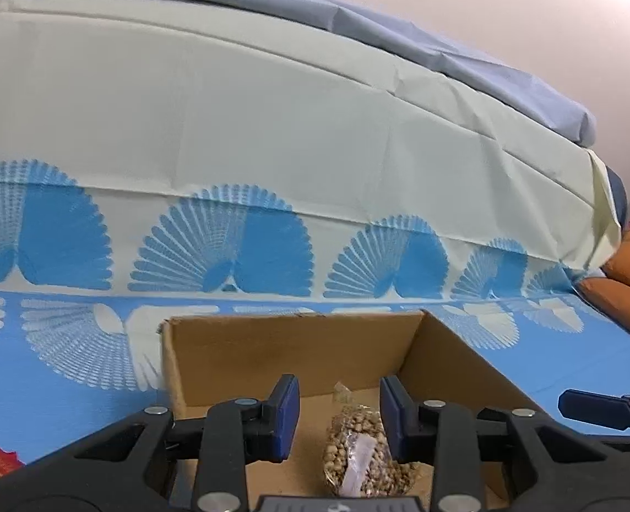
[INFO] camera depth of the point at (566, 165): 37.5 in.
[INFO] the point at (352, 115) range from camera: 24.2 in.
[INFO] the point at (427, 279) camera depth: 30.5 in.
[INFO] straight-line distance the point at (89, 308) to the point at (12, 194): 7.2 in.
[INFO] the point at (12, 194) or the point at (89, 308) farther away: The point at (89, 308).
